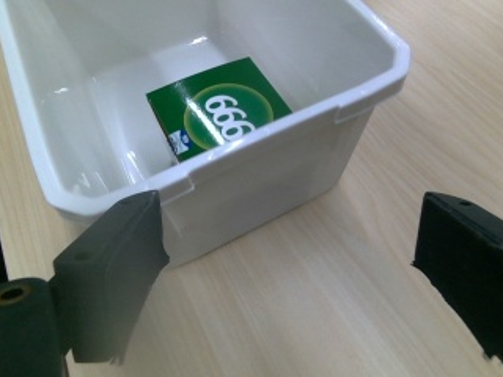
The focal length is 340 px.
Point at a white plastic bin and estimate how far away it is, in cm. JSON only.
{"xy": [93, 51], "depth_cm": 30.7}
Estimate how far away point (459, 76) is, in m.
0.32
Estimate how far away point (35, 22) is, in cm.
23.4
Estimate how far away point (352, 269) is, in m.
0.24
